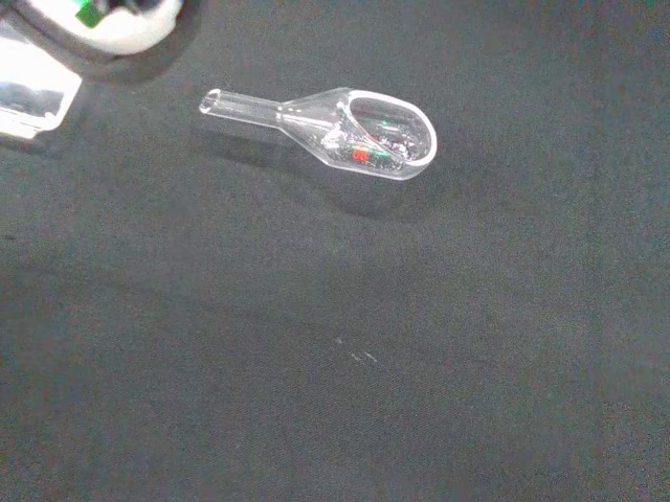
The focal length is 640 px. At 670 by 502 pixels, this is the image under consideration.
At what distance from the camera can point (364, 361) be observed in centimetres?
25.8

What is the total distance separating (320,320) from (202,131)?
0.105 m

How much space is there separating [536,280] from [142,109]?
0.195 meters

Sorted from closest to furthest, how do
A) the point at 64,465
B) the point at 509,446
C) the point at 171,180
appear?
the point at 64,465 → the point at 509,446 → the point at 171,180

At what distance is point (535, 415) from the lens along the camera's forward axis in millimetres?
260

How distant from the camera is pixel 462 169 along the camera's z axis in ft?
1.007

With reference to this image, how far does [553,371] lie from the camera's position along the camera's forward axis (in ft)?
0.883

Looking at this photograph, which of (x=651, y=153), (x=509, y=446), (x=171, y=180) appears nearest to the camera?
(x=509, y=446)

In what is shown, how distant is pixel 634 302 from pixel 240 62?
21.7 centimetres

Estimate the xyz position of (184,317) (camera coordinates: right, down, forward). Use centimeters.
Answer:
(-6.1, 2.6, 25.5)

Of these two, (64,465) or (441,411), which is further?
(441,411)

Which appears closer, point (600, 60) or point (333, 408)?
point (333, 408)

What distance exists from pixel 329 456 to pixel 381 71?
0.627 feet

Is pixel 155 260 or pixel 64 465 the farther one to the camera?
pixel 155 260

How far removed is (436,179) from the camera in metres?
0.303

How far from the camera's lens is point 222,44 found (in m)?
0.318

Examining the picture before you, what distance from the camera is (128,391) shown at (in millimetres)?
239

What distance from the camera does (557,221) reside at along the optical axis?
0.993 ft

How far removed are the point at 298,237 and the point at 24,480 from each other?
0.136 metres

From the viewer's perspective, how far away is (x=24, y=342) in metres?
0.241

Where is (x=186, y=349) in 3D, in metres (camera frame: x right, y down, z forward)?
(-0.059, 0.038, 0.249)

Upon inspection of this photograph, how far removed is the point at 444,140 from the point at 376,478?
16.2 cm

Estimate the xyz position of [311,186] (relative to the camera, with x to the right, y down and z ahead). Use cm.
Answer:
(-1.2, -3.0, 29.0)
